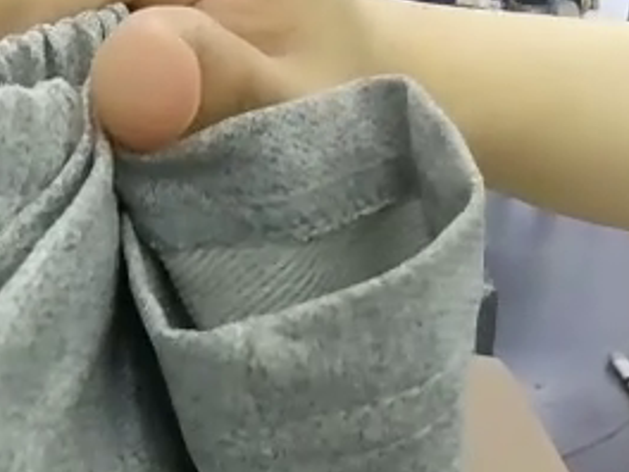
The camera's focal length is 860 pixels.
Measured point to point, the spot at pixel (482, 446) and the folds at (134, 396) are 76.4 cm apart.
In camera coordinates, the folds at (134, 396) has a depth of 10.6 cm.
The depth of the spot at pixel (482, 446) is 82.3 cm.
